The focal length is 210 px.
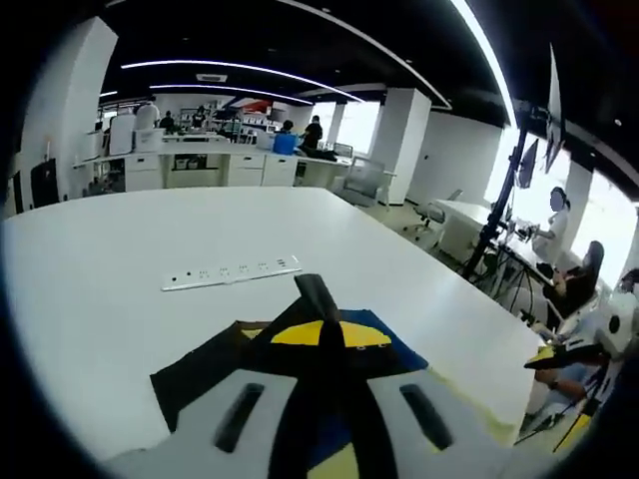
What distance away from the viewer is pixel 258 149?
2.39 m

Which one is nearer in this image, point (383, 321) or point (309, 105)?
point (383, 321)

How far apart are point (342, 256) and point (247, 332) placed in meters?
0.32

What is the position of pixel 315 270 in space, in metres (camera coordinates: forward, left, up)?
(0.454, 0.030, -0.076)

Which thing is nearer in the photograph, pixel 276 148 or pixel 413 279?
pixel 413 279

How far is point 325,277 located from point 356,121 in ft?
18.52

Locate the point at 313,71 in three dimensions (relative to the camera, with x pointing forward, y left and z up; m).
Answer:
(3.877, 0.372, 3.896)

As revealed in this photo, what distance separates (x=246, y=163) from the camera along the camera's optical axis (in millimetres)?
2029

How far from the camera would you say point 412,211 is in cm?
443.1

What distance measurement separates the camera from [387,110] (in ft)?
12.48

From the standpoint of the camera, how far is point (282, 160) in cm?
225.6

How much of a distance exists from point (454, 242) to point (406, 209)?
6.363ft

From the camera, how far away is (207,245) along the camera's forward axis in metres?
0.43

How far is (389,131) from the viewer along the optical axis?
12.661ft

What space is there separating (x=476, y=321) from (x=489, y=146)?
4.64 m

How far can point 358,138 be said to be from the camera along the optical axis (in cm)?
506.4

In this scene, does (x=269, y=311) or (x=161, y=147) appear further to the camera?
(x=161, y=147)

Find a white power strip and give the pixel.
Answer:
(232, 274)
